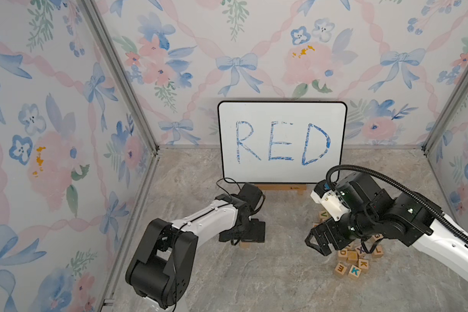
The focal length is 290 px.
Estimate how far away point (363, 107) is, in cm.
112.4
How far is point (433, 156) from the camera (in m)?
1.253
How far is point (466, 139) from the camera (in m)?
1.037
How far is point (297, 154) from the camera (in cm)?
99.7
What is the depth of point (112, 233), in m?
0.972
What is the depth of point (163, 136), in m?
1.233
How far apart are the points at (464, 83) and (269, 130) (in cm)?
70.1
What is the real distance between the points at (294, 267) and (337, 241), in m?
0.345
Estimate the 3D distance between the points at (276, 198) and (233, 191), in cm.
16.9
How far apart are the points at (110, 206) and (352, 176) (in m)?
0.810
